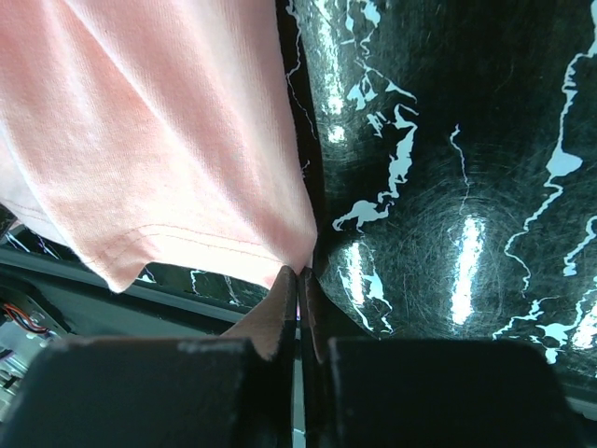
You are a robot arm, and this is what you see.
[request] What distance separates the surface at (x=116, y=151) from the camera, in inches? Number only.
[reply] 5.5
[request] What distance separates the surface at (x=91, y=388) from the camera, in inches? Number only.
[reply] 1.2
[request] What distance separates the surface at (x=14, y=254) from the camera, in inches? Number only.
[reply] 11.9
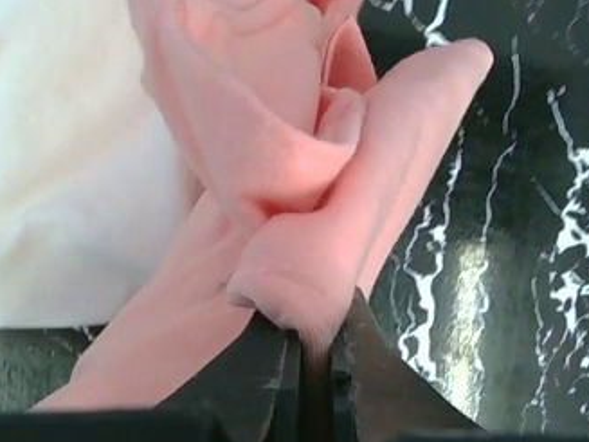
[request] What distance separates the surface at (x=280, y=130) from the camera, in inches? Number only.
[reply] 5.8
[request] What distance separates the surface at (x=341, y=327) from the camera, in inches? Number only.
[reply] 4.4
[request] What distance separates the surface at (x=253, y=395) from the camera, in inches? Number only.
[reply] 3.3
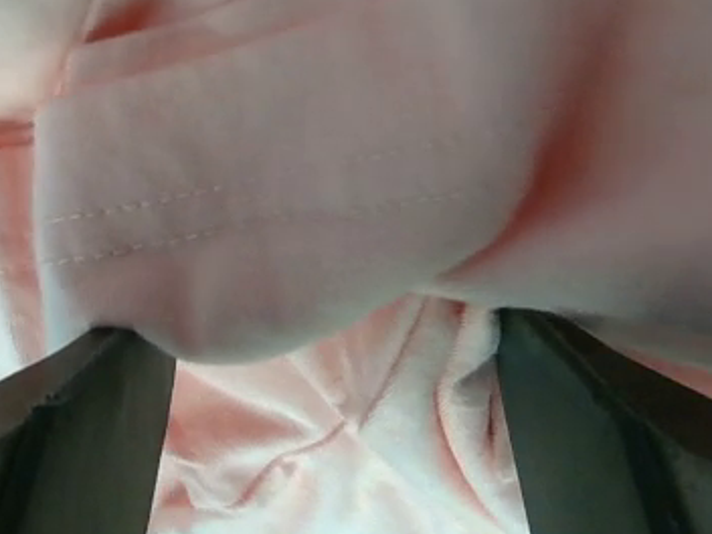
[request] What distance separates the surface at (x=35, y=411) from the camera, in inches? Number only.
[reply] 3.5
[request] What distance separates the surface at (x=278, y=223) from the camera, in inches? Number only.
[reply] 4.8
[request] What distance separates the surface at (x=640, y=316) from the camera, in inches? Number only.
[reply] 4.6
